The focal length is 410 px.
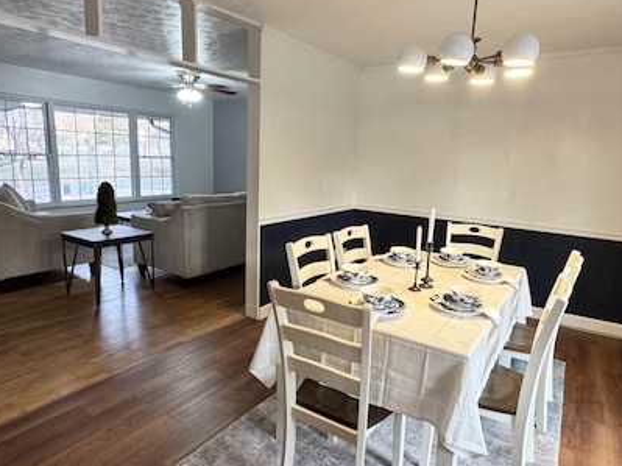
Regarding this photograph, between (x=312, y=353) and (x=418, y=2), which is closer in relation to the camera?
(x=312, y=353)

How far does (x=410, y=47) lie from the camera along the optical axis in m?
2.06

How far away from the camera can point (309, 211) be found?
4.15 meters

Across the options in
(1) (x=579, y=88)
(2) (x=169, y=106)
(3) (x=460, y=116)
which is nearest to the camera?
(1) (x=579, y=88)

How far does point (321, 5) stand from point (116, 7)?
5.47 feet

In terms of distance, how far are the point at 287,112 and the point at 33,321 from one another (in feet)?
8.91

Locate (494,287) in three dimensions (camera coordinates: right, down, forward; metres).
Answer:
(1.02, 0.30, 2.17)

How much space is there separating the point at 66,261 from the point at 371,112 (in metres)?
3.62

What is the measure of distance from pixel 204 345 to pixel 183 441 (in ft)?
3.45

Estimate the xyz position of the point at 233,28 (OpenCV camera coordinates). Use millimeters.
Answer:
(-647, -1759, 3560)

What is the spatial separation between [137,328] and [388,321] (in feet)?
8.09

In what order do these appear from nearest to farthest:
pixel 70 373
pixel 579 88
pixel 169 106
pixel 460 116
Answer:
1. pixel 70 373
2. pixel 579 88
3. pixel 460 116
4. pixel 169 106

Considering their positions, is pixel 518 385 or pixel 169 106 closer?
pixel 518 385

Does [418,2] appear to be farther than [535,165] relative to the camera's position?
No

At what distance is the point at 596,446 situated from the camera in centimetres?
207

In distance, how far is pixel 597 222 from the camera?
3.38m

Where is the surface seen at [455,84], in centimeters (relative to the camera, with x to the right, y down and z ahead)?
(145, -146, 391)

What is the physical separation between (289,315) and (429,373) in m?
0.71

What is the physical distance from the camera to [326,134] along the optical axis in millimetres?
4195

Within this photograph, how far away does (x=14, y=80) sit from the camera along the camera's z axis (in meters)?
5.71

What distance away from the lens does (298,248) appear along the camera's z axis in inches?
93.3

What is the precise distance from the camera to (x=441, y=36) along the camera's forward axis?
3174 mm

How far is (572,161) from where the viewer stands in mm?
3428
